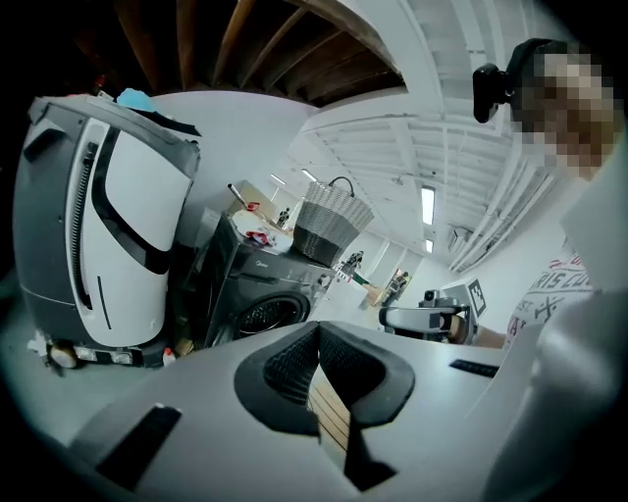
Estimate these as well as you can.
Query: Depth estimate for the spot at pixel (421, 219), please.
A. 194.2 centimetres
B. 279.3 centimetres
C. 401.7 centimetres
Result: B
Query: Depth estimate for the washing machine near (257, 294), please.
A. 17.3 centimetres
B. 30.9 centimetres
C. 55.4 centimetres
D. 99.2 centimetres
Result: C
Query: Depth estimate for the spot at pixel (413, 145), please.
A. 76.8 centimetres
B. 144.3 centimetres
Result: B
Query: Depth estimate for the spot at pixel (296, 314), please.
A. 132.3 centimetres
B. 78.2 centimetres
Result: B
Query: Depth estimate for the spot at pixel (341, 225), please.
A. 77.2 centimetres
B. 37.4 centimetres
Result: A
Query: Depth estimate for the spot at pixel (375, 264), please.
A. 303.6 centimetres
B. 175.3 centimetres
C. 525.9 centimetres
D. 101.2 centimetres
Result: C
